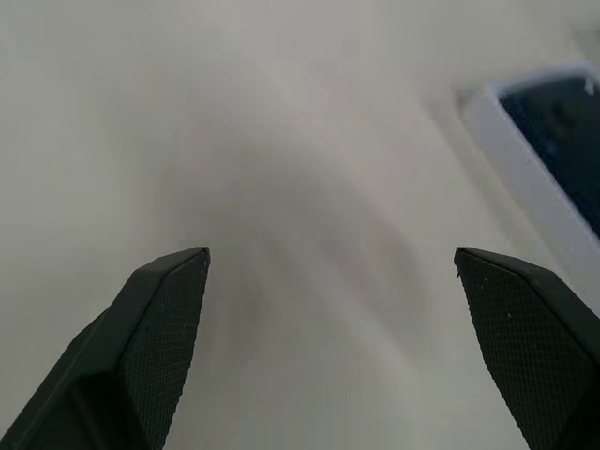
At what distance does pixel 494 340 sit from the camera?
83 mm

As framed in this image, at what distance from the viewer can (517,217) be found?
0.587ft

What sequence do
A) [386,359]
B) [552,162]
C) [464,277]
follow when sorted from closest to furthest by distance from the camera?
[464,277] → [386,359] → [552,162]

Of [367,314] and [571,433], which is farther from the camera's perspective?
[367,314]

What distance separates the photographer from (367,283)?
0.151m

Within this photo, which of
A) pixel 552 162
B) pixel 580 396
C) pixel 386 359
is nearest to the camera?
pixel 580 396

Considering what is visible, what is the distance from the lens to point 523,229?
17.7cm

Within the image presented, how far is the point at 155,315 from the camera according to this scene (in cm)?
6.6

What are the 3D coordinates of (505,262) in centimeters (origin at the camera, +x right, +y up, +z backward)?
(4.5, -0.8, -8.1)

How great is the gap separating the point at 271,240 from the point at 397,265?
5.5 centimetres

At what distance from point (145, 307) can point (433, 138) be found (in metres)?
0.165

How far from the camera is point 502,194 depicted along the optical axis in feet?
0.598

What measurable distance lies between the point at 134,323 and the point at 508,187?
18.6cm

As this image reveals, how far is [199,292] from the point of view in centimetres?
9.5

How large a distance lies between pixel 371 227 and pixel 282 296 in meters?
0.051

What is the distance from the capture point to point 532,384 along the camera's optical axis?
69 millimetres

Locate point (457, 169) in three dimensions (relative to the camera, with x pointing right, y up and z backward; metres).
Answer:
(0.078, 0.029, -0.182)

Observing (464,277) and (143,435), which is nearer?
(143,435)

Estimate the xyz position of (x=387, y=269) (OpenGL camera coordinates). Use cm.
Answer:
(3.6, -1.8, -15.5)

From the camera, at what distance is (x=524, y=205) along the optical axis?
0.600ft

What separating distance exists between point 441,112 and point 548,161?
57 mm

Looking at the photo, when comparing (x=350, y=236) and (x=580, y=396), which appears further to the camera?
(x=350, y=236)
